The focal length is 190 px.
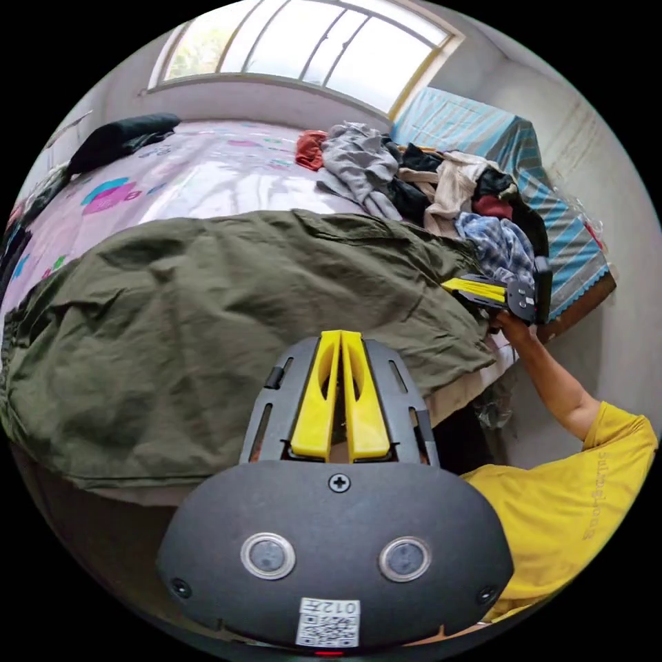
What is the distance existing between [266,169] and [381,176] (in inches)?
13.71

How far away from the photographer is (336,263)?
23.3 cm

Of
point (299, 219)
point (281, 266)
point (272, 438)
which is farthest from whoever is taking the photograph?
point (299, 219)

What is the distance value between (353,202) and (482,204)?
0.66m

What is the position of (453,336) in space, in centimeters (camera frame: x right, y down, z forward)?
(17.5, 0.0, 25.1)

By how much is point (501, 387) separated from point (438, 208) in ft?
4.38

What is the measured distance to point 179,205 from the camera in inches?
9.26

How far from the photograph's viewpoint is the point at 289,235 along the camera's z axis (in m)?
0.24

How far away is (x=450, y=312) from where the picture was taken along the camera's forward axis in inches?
11.36

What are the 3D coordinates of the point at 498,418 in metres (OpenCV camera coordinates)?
(1.291, 0.629, 1.100)

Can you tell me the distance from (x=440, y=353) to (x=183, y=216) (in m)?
0.44

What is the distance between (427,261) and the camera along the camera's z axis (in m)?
0.36

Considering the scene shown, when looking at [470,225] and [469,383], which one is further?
[470,225]

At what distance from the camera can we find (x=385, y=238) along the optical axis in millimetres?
337

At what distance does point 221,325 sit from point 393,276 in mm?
251

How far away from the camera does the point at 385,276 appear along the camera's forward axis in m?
0.26

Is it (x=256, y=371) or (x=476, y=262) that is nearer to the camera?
(x=256, y=371)

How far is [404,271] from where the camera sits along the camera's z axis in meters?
0.32

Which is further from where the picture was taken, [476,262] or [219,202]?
[476,262]

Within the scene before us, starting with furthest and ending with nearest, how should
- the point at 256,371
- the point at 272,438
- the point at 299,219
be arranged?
the point at 299,219
the point at 256,371
the point at 272,438

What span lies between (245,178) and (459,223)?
69.3 cm

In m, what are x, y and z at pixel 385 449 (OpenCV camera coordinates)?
(0.019, 0.040, 0.061)

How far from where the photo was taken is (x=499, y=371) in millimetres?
363
